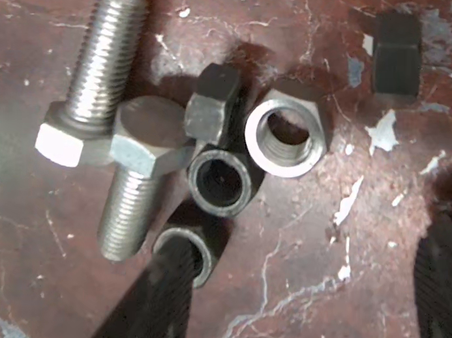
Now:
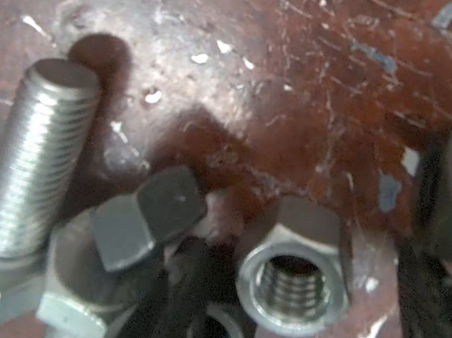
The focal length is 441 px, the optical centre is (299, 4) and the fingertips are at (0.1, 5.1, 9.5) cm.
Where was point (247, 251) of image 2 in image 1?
[251, 110]
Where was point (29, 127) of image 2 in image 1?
[103, 26]
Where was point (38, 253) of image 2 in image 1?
[108, 123]
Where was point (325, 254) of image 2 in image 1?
[306, 107]
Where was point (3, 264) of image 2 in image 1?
[84, 127]
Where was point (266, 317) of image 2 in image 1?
[269, 163]
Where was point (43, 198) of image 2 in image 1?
[113, 79]
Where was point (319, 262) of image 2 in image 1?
[303, 116]
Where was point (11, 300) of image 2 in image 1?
[90, 151]
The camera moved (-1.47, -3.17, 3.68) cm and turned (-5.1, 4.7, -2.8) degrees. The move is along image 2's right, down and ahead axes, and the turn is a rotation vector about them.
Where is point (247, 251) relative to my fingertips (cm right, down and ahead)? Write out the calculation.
Match in image 1: (251, 110)
Lens distortion: small
Corrected for the turn = (251, 110) rotated by (5.1, -4.7, 2.8) degrees = (211, 67)
Shift in y = 67 - 251 = -184 px
Pixels from centre = 67 - 4 = 63 px
Depth = (focal length * move down - pixels from centre * move ahead) / shift = (441 * (-3.17) - 63 * 3.68) / (-184) = (-1397.97 - 231.84) / (-184) = -1629.81 / (-184) = 8.9 cm
Right of the camera: about -1.0 cm
Down from the camera: about 4.6 cm
Offset = (right, down, depth) - fingertips = (-1.0, 4.6, 8.9) - (0.1, 5.1, 9.5) = (-1.1, -0.5, -0.6) cm
Is that point where the fingertips would close? yes
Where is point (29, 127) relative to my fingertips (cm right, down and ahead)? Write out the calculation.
Match in image 1: (103, 26)
Lens distortion: small
Corrected for the turn = (103, 26) rotated by (5.1, -4.7, 2.8) degrees = (58, -24)
Shift in y = -24 - 127 = -151 px
Pixels from centre = -24 - 4 = -28 px
Depth = (focal length * move down - pixels from centre * move ahead) / shift = (441 * (-3.17) - (-28) * 3.68) / (-151) = (-1397.97 - (-103.04)) / (-151) = -1294.93 / (-151) = 8.6 cm
Right of the camera: about -5.3 cm
Down from the camera: about 2.2 cm
Offset = (right, down, depth) - fingertips = (-5.3, 2.2, 8.6) - (0.1, 5.1, 9.5) = (-5.4, -2.9, -0.9) cm
Is that point where the fingertips would close? no
